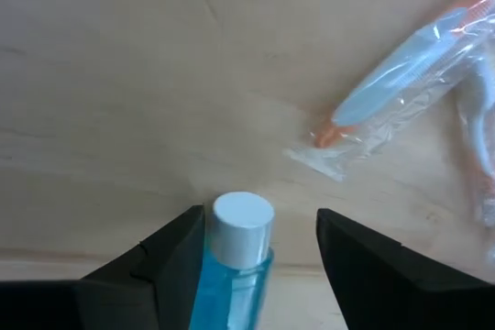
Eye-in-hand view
Query: Suppose the fingers open to 4 centimeters. Is the white cap at (243, 210) narrow enough to slip between them?
Options: Yes | No
Result: Yes
Query: To move the white cap at (243, 210) onto the spot where the small blue bottle at (238, 256) is, which way and how far in camera left/right, up/down and forward/back?
Result: left 0.2 centimeters / down 1.7 centimeters / back 0.1 centimeters
